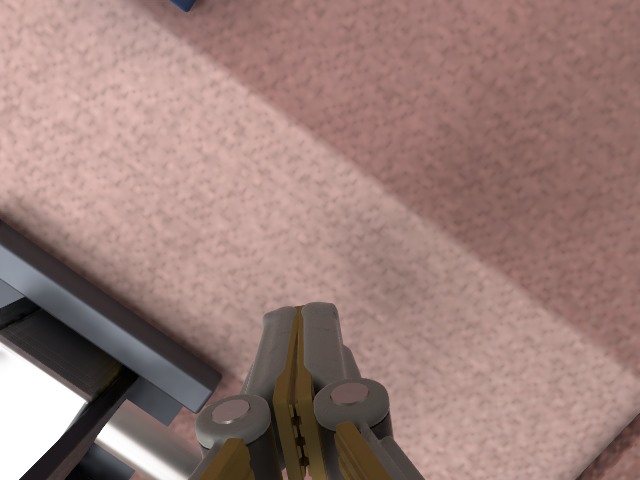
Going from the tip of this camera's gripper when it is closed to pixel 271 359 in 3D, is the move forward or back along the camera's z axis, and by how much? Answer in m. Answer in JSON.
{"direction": "back", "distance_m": 0.026}

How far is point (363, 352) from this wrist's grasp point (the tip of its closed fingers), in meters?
0.091

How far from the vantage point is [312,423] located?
0.126m

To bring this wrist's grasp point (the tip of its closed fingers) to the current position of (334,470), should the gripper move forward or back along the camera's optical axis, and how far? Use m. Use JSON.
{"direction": "back", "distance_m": 0.050}

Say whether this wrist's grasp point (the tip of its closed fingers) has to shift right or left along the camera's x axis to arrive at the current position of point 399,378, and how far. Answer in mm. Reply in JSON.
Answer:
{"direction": "right", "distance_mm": 43}

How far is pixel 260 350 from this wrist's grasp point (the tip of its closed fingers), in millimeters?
21

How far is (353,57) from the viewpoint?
0.230 meters

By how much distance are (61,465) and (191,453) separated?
5.8cm

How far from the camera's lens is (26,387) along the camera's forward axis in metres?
0.225

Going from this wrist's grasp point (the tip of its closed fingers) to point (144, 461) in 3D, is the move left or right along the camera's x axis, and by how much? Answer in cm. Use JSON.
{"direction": "left", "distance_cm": 5.0}

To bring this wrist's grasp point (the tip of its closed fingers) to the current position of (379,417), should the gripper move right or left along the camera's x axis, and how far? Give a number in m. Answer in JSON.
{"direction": "right", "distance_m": 0.018}

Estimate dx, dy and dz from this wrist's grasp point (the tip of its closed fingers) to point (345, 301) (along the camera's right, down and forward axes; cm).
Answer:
(1.7, -0.9, 8.2)

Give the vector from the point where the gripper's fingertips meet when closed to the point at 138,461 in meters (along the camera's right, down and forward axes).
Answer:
(-0.052, 0.032, -0.001)

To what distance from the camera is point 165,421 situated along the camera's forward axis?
0.879 ft

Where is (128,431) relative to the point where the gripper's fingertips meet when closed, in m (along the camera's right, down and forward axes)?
(-0.055, 0.023, -0.001)

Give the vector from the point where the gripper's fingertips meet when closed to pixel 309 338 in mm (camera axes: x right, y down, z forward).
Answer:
(2, -9, -17)

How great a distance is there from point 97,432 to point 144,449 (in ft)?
0.323

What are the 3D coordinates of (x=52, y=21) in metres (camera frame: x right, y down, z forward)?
(-0.117, -0.095, 0.235)

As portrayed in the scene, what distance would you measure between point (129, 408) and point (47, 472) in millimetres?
41

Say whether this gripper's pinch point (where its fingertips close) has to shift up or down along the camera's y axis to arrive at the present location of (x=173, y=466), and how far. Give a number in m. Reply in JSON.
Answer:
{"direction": "down", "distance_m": 0.034}
